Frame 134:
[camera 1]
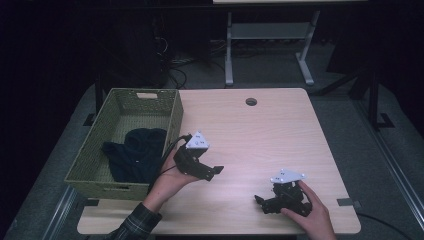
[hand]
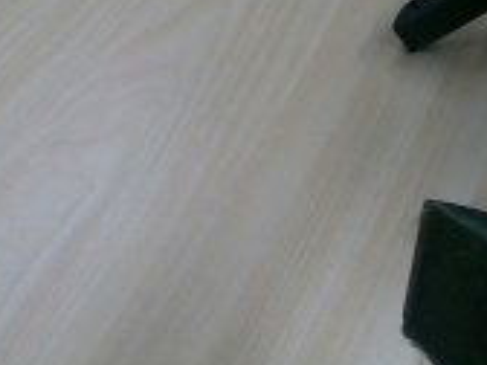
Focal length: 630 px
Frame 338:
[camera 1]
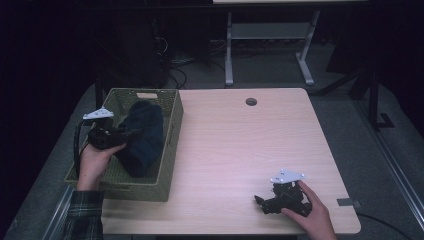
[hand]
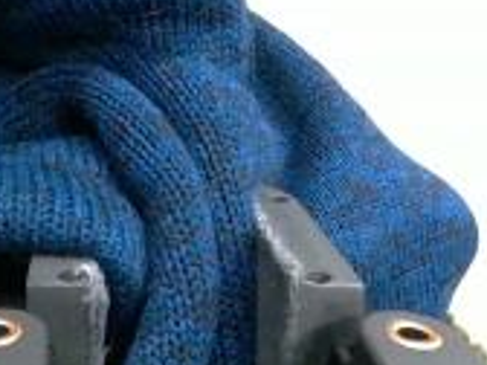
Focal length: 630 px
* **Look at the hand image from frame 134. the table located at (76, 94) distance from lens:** 25.3 centimetres.
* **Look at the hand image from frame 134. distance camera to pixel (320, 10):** 30.8 centimetres.
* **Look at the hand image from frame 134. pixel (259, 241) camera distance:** 23.3 centimetres.
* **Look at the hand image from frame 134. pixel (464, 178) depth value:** 26.9 centimetres.
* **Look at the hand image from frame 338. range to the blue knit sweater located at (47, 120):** 9.1 centimetres.
